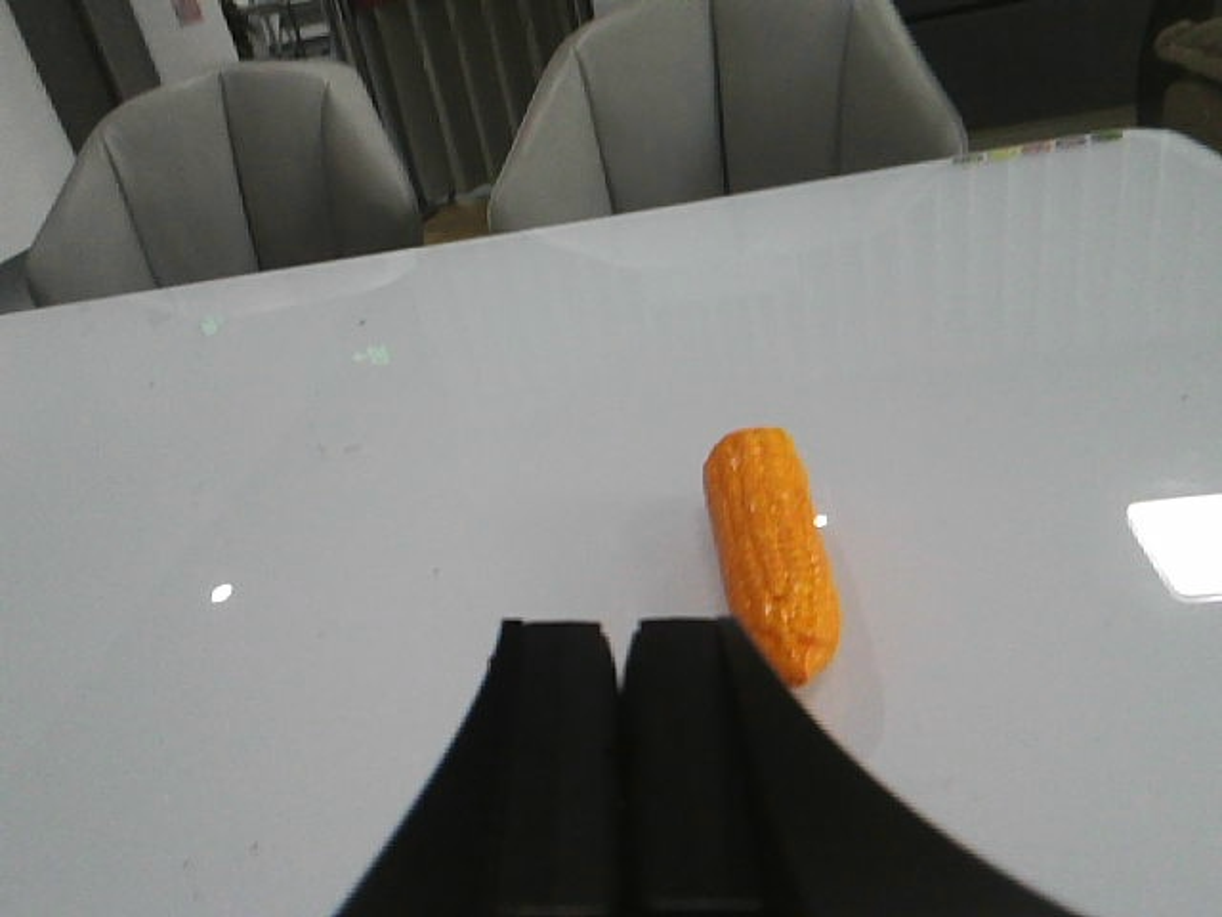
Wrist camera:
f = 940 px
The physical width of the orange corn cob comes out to four centimetres.
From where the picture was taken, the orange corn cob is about thirty-three centimetres away.
